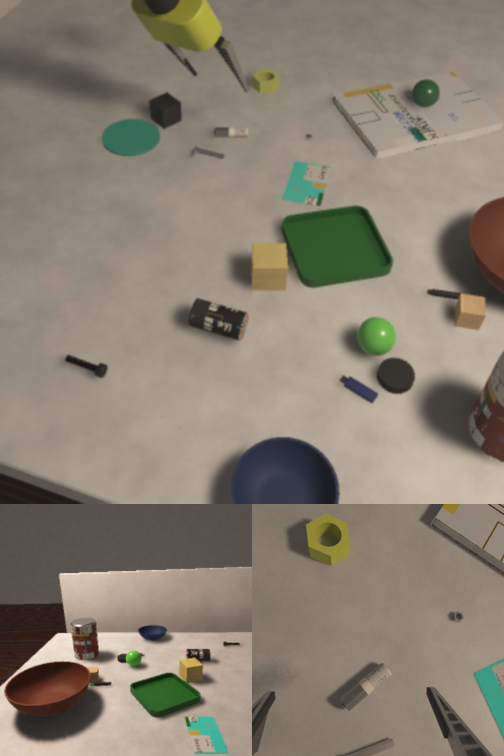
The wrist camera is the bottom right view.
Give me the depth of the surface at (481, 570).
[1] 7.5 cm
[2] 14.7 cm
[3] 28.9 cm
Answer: 3
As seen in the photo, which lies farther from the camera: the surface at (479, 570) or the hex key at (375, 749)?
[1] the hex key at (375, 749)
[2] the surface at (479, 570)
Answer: 2
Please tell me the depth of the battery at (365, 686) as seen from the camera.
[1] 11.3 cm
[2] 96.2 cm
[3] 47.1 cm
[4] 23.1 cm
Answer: 4
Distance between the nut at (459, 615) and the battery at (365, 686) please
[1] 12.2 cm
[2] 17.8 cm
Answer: 1
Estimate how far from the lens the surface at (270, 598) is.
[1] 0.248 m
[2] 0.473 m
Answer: 1
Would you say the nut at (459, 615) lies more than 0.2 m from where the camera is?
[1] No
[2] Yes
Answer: 2
